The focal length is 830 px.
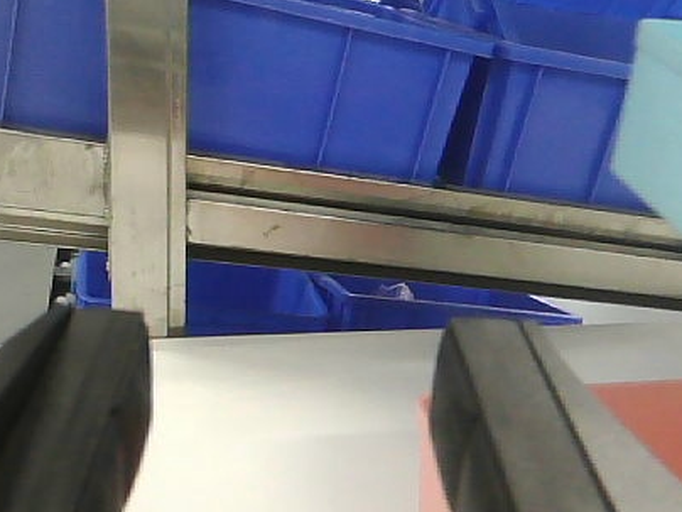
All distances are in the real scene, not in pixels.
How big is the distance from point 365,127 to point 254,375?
0.256 meters

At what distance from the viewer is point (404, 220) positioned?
76.8cm

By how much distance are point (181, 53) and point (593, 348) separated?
442 millimetres

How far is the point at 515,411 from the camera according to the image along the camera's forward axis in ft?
0.310

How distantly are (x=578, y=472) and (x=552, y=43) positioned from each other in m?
1.047

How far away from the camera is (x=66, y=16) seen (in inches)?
26.08

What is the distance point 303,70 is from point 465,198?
7.77 inches

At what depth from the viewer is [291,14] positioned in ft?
2.310

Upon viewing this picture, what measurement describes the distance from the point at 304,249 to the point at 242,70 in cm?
16.6

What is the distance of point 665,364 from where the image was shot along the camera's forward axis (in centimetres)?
76.0

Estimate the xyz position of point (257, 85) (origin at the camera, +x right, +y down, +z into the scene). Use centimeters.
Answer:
(-7.3, -15.1, 72.4)

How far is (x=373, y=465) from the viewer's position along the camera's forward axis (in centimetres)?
57.5

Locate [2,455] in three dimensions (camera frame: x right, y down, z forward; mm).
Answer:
(-34, 20, 83)

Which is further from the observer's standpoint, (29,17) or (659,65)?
(29,17)

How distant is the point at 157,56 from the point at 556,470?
0.582 meters

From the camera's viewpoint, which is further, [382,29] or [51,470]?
[382,29]

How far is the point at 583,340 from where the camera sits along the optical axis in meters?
0.781

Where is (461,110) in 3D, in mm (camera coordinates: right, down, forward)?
(120, -145, 834)

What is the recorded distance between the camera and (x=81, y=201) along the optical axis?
692 mm

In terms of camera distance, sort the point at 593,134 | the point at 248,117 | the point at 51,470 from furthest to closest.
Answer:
the point at 593,134 → the point at 248,117 → the point at 51,470

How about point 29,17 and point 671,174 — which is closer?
point 671,174

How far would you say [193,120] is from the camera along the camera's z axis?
28.23 inches

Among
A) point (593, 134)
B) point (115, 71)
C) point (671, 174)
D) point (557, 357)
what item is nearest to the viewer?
point (557, 357)
